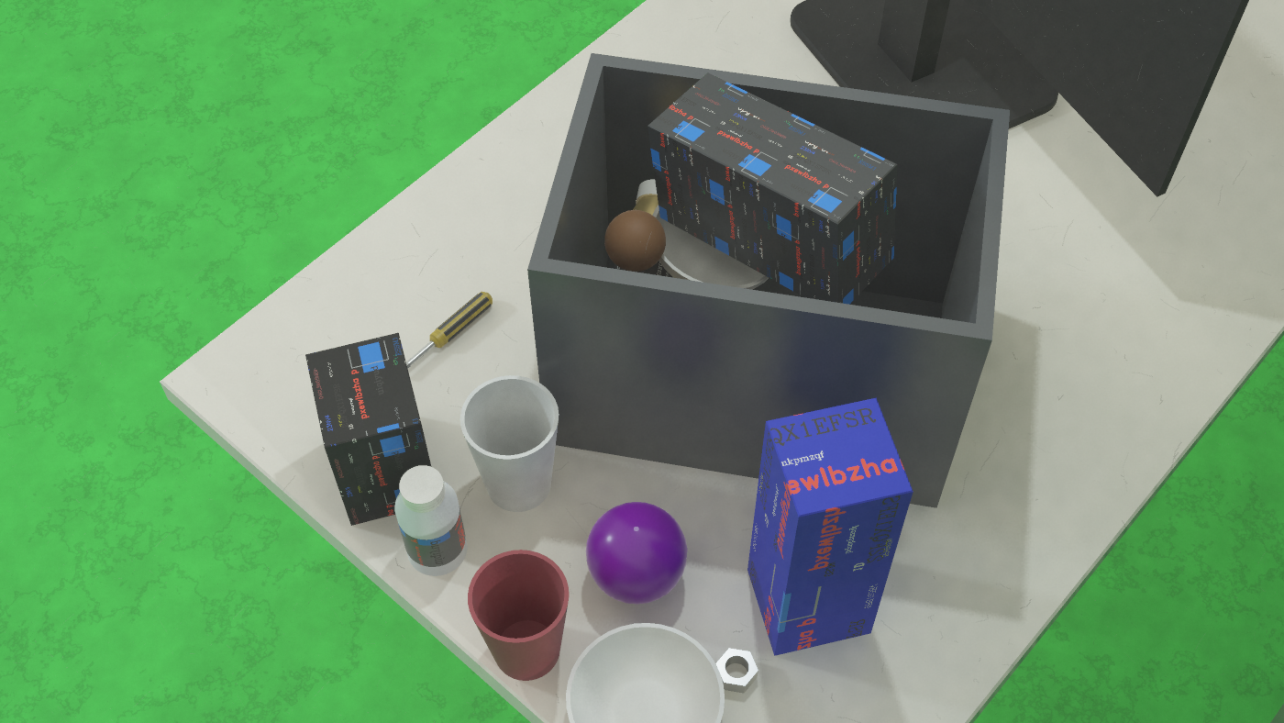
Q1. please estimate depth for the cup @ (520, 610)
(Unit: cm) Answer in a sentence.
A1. From the viewpoint of this photo, the cup @ (520, 610) is 107.3 cm away.

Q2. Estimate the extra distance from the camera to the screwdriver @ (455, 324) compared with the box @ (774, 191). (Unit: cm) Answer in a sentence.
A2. In this image, the screwdriver @ (455, 324) is behind the box @ (774, 191) by roughly 23.5 cm.

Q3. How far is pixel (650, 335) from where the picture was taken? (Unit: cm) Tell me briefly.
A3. The photo places pixel (650, 335) at a depth of 102.3 cm.

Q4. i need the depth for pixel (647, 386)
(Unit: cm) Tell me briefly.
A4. The camera depth at pixel (647, 386) is 107.6 cm.

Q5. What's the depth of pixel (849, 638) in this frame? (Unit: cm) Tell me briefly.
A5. Looking through the camera, pixel (849, 638) is about 107.8 cm away.

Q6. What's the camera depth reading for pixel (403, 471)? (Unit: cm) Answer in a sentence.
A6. From the viewpoint of this photo, pixel (403, 471) is 108.9 cm away.

